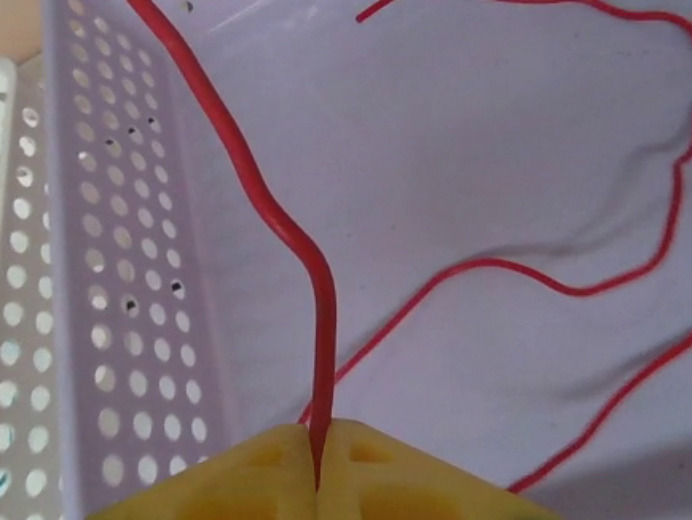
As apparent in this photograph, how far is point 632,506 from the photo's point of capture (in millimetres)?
195

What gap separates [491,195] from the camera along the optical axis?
238mm

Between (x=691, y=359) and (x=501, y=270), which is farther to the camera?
(x=501, y=270)

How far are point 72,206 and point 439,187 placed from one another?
0.453 ft

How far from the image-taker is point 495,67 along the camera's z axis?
9.95 inches

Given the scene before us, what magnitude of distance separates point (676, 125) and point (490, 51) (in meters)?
0.076

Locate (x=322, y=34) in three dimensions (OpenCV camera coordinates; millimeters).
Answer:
(-11, -107, 293)

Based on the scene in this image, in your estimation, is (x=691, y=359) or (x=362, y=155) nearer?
(x=691, y=359)

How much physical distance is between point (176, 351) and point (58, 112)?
10.4 centimetres

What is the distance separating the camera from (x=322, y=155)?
273 mm

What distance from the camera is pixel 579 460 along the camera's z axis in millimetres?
203

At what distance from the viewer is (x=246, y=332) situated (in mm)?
262

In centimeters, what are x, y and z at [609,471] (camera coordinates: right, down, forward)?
(8.0, 6.4, 20.0)

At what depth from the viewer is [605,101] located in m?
0.232

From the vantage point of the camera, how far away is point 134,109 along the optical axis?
0.284 m

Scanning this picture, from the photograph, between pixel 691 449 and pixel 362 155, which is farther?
pixel 362 155

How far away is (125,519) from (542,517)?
4.3 centimetres

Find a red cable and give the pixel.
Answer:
(273, 204)
